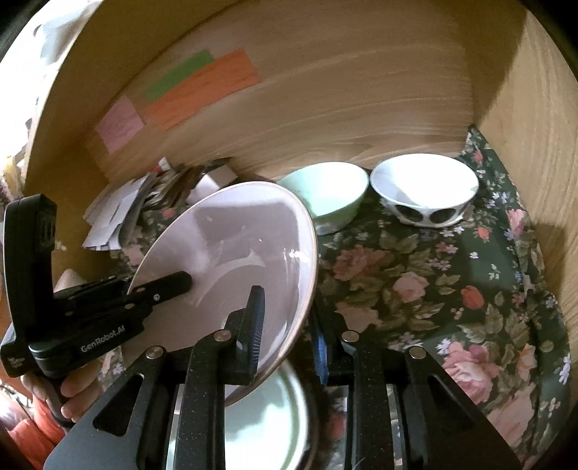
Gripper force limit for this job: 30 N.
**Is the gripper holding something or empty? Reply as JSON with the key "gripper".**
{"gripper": "holding something"}

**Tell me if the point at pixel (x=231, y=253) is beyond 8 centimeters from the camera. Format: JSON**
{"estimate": true}

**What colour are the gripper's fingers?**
Black

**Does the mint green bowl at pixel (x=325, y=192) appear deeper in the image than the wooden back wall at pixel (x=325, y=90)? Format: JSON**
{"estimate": true}

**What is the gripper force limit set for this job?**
30 N

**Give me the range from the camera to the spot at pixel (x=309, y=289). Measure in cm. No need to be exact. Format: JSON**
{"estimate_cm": 9}

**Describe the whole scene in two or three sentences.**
A black gripper holds a pale pink, rounded dish above a dark cloth printed with flowers and leaves. Other bowls rest on the cloth, and a wooden surface rises behind them. Some papers and other small items lie off to the left.

